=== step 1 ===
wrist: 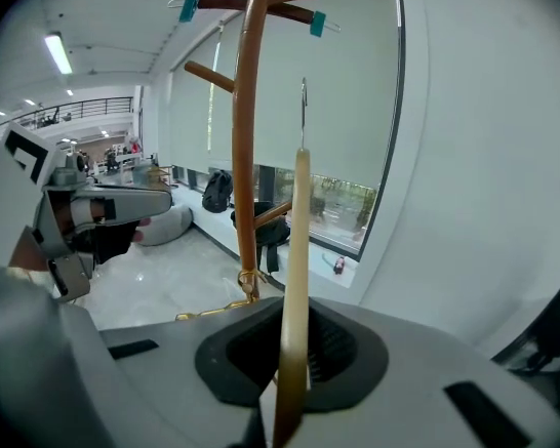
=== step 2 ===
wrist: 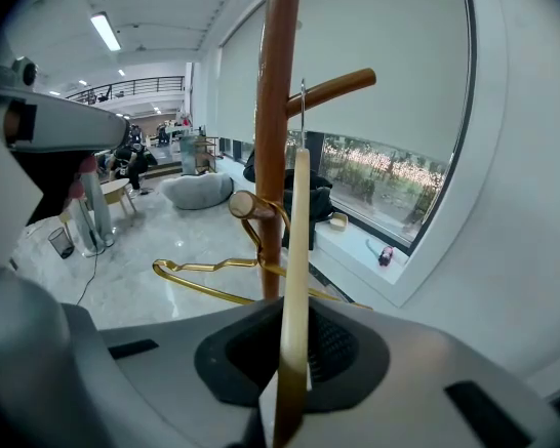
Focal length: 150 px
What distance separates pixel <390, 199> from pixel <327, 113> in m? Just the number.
0.68
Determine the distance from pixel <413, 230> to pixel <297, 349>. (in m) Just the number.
1.06
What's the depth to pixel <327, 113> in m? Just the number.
0.81
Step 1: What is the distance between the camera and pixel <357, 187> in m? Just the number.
0.97
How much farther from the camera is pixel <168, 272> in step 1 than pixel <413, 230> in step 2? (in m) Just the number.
0.56
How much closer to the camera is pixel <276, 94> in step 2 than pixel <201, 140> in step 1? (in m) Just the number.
1.58
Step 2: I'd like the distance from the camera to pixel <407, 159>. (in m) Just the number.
0.67
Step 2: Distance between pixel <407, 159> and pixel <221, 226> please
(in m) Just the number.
1.66
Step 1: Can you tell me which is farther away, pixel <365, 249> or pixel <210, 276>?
pixel <210, 276>
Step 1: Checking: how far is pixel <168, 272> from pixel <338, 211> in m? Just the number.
1.65
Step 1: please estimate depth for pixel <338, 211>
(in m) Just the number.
1.12
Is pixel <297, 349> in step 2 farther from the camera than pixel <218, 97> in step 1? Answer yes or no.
no
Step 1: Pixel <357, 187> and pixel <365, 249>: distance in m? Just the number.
0.49
